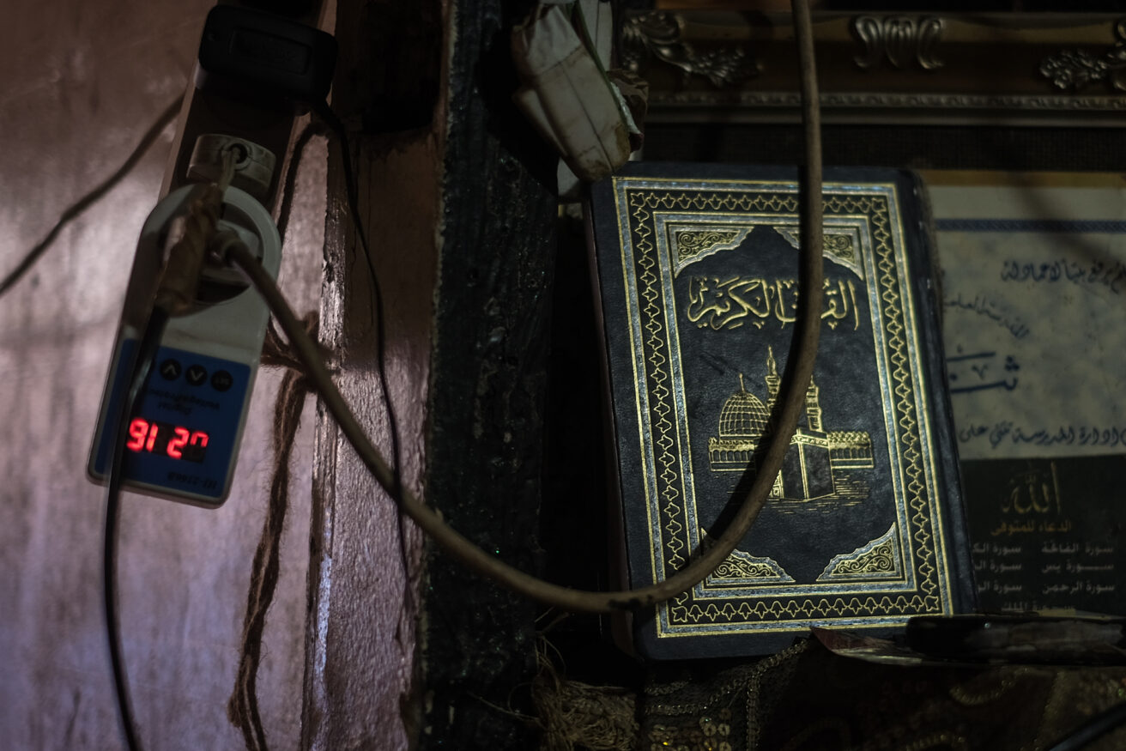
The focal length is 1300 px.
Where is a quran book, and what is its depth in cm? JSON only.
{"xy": [729, 384], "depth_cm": 65.4}
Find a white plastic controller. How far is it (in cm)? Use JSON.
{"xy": [188, 365], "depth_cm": 51.2}
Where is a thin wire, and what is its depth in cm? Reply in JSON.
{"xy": [375, 292], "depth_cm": 60.1}
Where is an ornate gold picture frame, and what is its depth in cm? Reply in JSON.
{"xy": [1060, 127], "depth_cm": 81.6}
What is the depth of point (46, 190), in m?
0.730
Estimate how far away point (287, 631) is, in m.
0.710
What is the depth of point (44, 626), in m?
0.711
